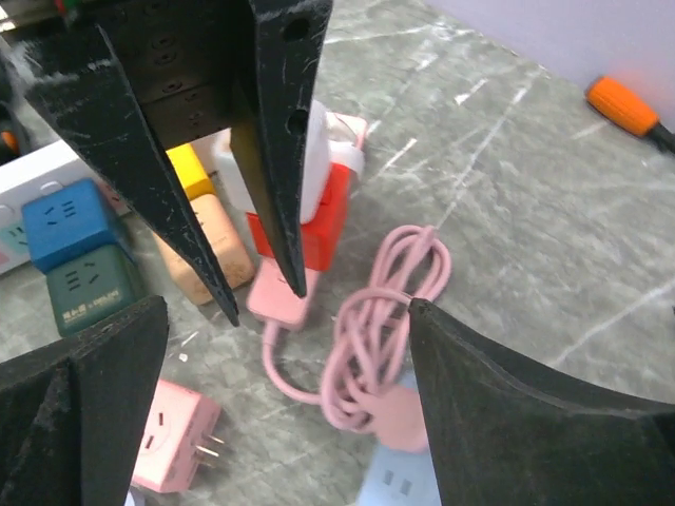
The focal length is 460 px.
claw tip to the blue power strip located at x=400, y=477 distance: 6.9 inches
